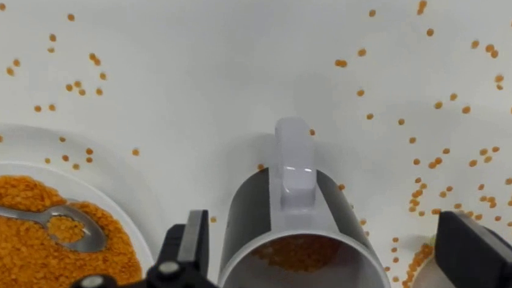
For the white handle at pixel (x=297, y=174), the width is 0.7 inches.
The actual distance between the white handle at pixel (x=297, y=174) and the mug at pixel (x=300, y=258) is close to 4.6 inches.
Between the mug and the white handle at pixel (x=297, y=174), the nearer to the camera turns out to be the white handle.
